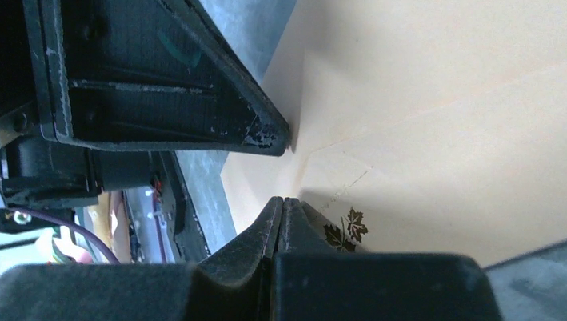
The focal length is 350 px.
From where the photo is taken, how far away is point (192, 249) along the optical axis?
0.341 m

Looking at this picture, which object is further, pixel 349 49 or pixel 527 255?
pixel 349 49

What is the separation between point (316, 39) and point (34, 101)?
0.097 m

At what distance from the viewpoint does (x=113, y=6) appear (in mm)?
114

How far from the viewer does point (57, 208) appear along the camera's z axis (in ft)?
1.218

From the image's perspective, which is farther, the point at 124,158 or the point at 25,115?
the point at 124,158

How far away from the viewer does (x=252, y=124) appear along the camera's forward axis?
0.141 metres

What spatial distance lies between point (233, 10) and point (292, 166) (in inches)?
3.91

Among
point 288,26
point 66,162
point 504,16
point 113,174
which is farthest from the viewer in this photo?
point 113,174

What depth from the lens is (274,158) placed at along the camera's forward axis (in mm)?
168

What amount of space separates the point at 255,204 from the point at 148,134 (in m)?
0.077

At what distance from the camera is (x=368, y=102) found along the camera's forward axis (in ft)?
0.353

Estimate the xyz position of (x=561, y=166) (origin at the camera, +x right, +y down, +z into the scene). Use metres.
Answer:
(0.053, 0.001, 0.064)

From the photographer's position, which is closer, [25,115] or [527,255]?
[527,255]

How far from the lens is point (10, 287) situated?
0.110 ft

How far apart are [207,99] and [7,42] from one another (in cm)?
6.1

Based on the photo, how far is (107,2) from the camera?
0.113 meters

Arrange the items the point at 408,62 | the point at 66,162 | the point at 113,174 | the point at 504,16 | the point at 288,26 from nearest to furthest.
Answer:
the point at 504,16
the point at 408,62
the point at 288,26
the point at 66,162
the point at 113,174

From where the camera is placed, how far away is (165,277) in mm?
33

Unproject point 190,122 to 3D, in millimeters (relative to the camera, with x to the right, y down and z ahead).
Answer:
(-36, -15, 138)

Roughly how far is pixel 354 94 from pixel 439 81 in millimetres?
32

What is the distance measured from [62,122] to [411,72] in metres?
0.113

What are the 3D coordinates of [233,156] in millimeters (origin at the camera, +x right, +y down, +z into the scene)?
(-31, -2, 217)
